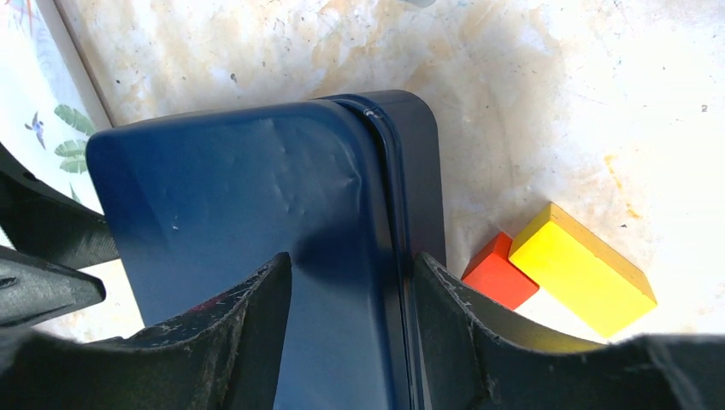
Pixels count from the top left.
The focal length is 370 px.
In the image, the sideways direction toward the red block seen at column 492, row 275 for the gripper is right.
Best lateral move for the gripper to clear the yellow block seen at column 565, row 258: left.
